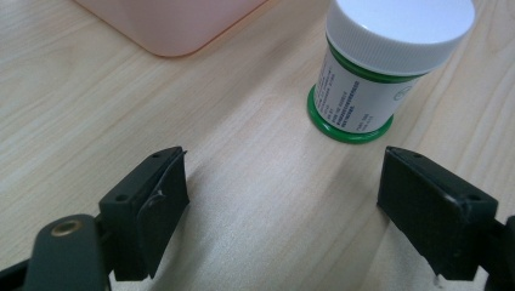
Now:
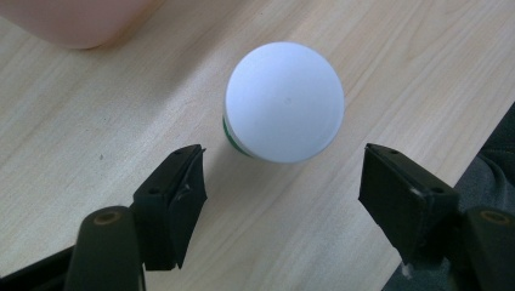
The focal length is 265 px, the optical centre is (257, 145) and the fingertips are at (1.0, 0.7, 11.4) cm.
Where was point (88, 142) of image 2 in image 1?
[166, 131]
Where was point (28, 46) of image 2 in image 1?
[129, 61]
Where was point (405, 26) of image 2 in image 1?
[475, 29]
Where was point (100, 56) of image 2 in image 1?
[186, 65]
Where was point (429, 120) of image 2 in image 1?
out of view
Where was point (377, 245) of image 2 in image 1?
out of view
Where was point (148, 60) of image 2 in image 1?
[230, 64]
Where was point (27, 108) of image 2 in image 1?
[115, 105]
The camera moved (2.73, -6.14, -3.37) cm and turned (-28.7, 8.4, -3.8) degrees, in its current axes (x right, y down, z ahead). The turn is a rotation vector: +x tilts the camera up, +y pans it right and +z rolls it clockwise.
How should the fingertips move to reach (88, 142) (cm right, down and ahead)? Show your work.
Same point in image 1: (166, 131)
Lens distortion: small
With the camera's turn undone = (166, 131) rotated by (28.7, -8.4, 3.8) degrees = (103, -36)
Parallax in y = -36 - 142 = -178 px
Pixels from centre = -36 - 145 = -181 px
Depth = (focal length · move down - pixels from centre · move ahead) / parallax = (265 · (-6.14) - (-181) · (-3.37)) / (-178) = (-1627.1 - 609.97) / (-178) = -2237.07 / (-178) = 12.6 cm
Right of the camera ≈ -8.2 cm
Down from the camera ≈ -0.2 cm
Offset = (right, down, depth) - fingertips = (-8.2, -0.2, 12.6) - (1.0, 0.7, 11.4) = (-9.2, -0.9, 1.2) cm
Would the fingertips close on that exact spot? no
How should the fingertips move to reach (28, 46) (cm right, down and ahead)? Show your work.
Same point in image 1: (129, 61)
Lens distortion: small
With the camera's turn undone = (129, 61) rotated by (28.7, -8.4, 3.8) degrees = (22, -175)
Parallax in y = -175 - 46 = -221 px
Pixels from centre = -175 - 145 = -320 px
Depth = (focal length · move down - pixels from centre · move ahead) / parallax = (265 · (-6.14) - (-320) · (-3.37)) / (-221) = (-1627.1 - 1078.4) / (-221) = -2705.5 / (-221) = 12.2 cm
Right of the camera ≈ -10.7 cm
Down from the camera ≈ -4.7 cm
Offset = (right, down, depth) - fingertips = (-10.7, -4.7, 12.2) - (1.0, 0.7, 11.4) = (-11.7, -5.4, 0.8) cm
Would the fingertips close on that exact spot? no
